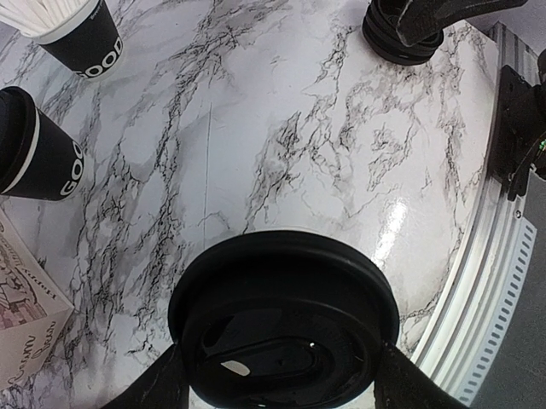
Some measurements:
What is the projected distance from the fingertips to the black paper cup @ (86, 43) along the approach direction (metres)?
0.184
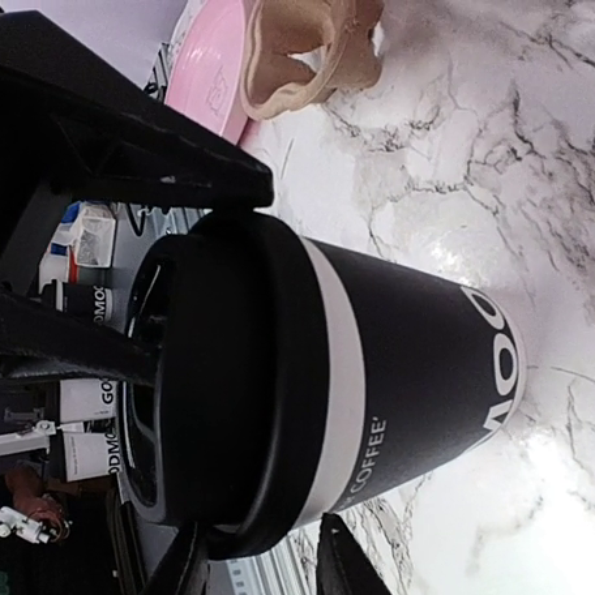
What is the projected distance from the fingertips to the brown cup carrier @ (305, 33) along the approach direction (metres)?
0.234
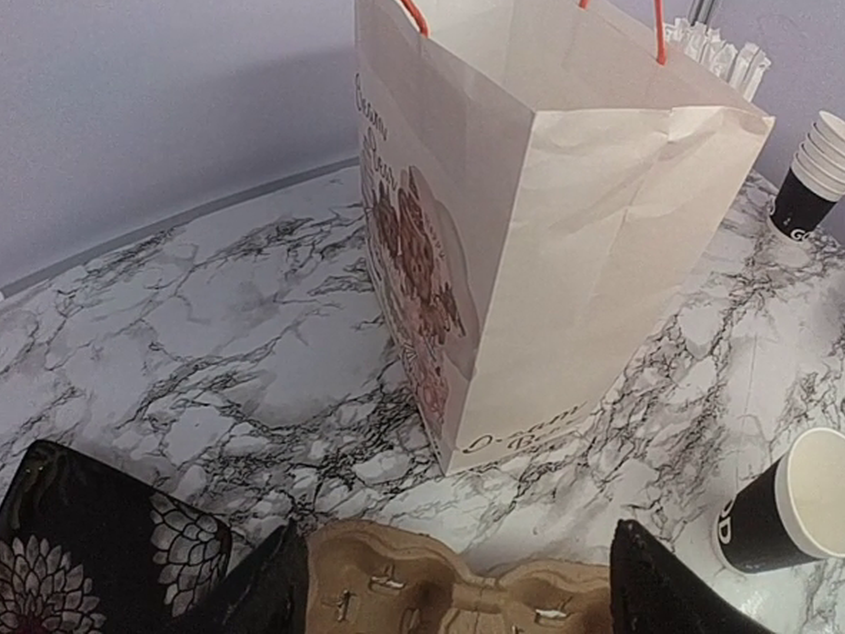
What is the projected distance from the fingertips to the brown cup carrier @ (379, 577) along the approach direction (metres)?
0.106
